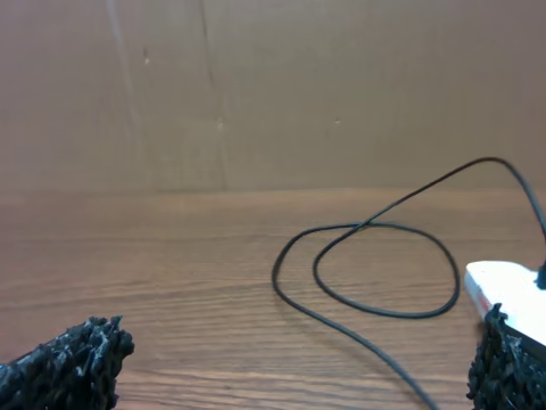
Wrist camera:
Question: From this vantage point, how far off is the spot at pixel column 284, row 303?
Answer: 0.378 m.

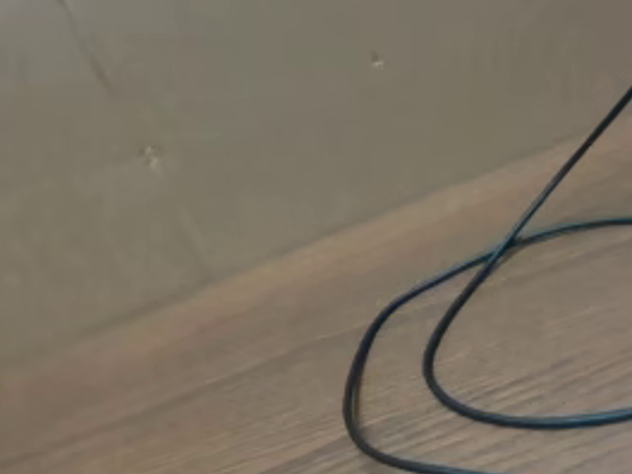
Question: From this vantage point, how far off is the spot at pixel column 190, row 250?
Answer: 0.654 m.

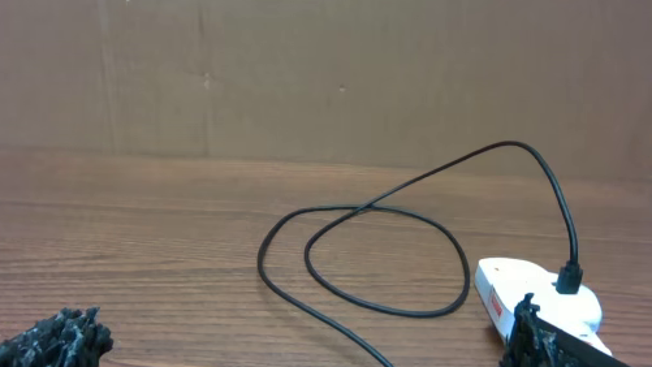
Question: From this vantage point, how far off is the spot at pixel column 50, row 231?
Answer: 0.439 m.

